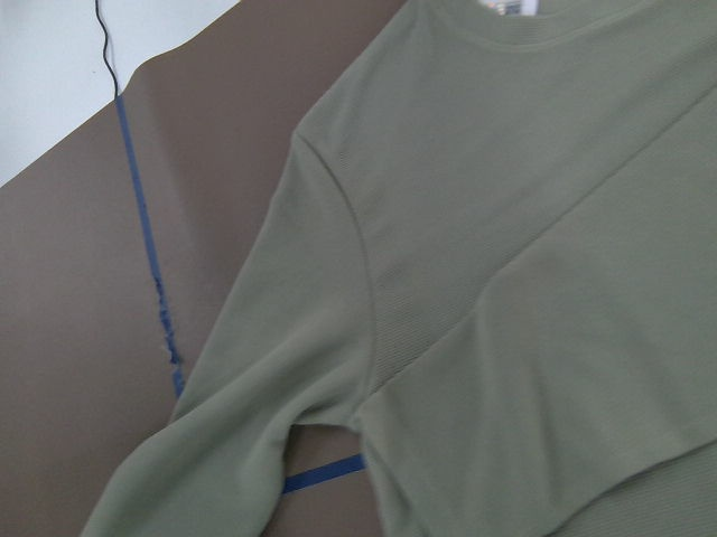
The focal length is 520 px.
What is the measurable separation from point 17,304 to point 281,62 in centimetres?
38.3

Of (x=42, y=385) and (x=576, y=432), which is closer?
(x=576, y=432)

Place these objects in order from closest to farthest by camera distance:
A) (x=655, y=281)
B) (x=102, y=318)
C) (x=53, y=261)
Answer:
1. (x=655, y=281)
2. (x=102, y=318)
3. (x=53, y=261)

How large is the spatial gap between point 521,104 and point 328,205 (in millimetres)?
151

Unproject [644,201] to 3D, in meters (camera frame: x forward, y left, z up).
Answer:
(0.292, -0.161, 0.037)

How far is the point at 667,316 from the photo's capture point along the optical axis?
278 millimetres

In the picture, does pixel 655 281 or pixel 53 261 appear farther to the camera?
pixel 53 261

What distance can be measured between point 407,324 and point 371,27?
0.752 ft

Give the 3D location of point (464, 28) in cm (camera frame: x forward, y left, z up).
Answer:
(36.1, -7.3, 16.7)

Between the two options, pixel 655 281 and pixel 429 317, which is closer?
pixel 655 281

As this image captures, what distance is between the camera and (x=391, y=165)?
0.37 metres

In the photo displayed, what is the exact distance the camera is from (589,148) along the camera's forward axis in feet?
1.02

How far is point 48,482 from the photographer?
0.49m

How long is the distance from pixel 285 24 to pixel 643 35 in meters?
0.27

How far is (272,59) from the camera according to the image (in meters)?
0.44

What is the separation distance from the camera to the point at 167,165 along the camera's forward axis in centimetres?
47.5

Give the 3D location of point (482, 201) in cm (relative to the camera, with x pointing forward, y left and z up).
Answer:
(33.1, -7.8, 4.2)

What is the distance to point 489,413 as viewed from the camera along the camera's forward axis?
12.24 inches

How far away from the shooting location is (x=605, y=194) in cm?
30.1

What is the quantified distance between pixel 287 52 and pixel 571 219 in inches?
10.61

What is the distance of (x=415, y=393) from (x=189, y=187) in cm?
26.9

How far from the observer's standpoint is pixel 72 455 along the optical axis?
1.565ft

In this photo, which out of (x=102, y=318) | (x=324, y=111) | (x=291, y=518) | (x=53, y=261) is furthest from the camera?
(x=53, y=261)
